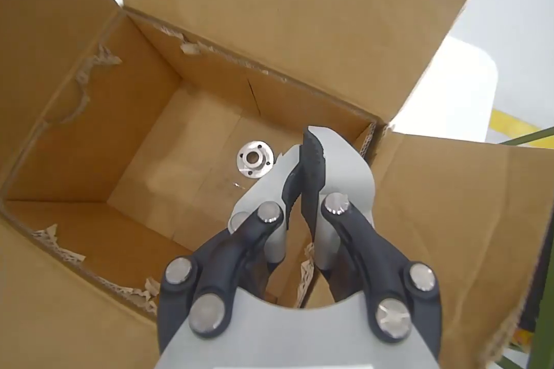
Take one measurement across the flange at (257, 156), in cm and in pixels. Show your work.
True size ≈ 5.7 cm
Edge pixels: (239, 171), (269, 147)
Apparent size = sqrt((269 - 239)^2 + (171 - 147)^2) = 38 px
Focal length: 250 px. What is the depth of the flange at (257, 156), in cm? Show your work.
Depth = focal length * true size / apparent size = 250 * 5.7 / 38 = 37.5 cm
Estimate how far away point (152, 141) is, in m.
0.375
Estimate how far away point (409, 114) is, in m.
0.402
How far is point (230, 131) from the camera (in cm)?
38.6
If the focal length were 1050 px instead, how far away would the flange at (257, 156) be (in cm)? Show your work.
Depth = focal length * true size / apparent size = 1050 * 5.7 / 38 = 157.5 cm
